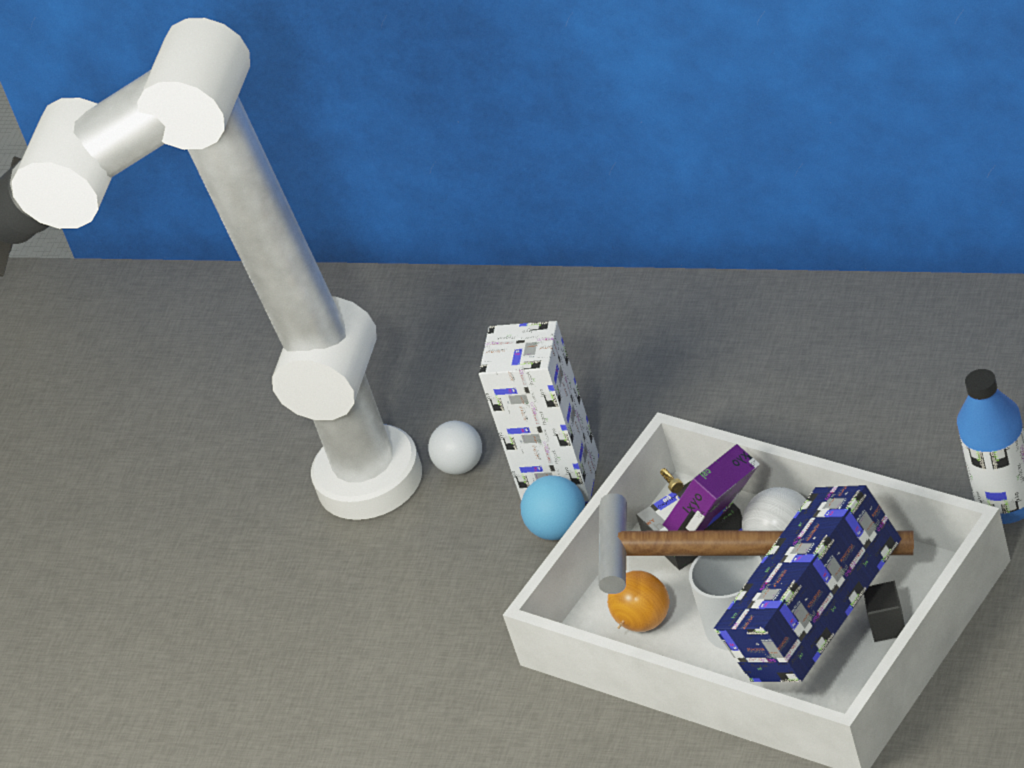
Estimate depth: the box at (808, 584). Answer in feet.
13
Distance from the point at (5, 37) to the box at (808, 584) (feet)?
4
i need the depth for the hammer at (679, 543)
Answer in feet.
13
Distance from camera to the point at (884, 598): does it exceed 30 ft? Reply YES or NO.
NO
